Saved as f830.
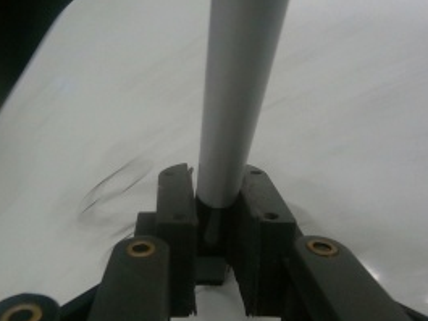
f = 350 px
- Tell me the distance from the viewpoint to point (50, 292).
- 15cm
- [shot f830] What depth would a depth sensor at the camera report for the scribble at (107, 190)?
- 16cm
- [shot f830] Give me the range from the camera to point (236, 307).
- 11cm
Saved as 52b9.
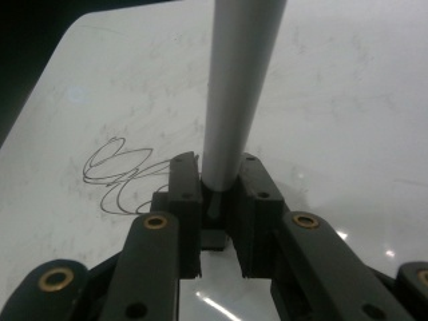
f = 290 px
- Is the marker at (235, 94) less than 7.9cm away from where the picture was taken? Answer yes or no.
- Yes
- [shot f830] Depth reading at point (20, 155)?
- 21cm
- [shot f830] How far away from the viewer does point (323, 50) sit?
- 13cm
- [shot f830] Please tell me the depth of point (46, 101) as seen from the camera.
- 22cm
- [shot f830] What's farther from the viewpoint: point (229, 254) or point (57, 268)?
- Point (57, 268)
